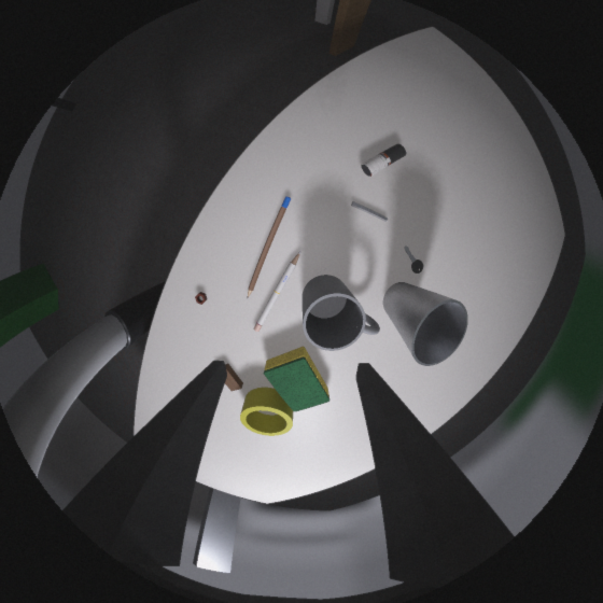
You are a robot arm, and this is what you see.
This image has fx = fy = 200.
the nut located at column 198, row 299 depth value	0.273 m
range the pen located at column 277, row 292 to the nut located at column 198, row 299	0.124 m
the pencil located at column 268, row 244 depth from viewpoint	0.245 m
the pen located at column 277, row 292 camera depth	0.265 m
